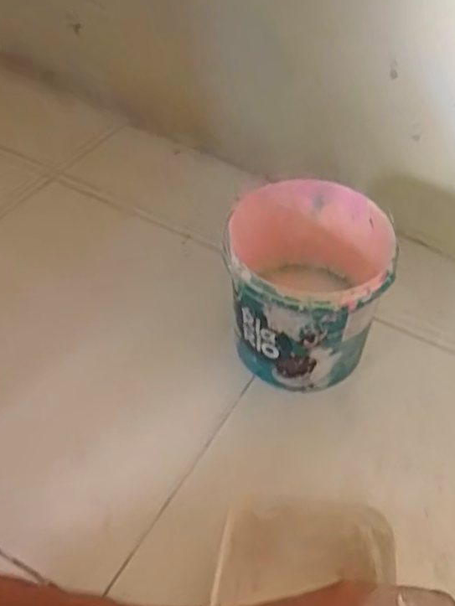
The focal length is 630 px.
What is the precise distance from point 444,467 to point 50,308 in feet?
1.946

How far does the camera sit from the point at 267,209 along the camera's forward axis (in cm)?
68.0

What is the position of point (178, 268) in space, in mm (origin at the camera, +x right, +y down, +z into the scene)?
(-64, -47, 870)

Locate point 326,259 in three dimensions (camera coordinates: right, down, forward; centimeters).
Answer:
(11.3, -4.9, 70.6)

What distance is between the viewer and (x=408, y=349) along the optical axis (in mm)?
694

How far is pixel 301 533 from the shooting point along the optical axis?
53.3 centimetres

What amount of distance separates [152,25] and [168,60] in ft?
0.377

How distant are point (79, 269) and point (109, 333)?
103 mm

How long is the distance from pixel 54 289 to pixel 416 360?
0.521m

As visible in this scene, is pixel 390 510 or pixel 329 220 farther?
pixel 329 220

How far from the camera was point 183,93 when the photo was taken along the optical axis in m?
1.290

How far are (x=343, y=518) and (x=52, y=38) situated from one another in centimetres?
103.2

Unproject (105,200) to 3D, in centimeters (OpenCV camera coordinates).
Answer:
(-16.5, -14.2, 89.6)

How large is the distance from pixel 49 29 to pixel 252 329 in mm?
821

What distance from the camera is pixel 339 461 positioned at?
61.6cm

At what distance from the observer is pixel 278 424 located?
2.139 ft

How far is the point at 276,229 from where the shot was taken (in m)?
0.699

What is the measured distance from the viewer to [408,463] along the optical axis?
2.015 feet

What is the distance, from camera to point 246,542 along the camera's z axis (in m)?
0.538
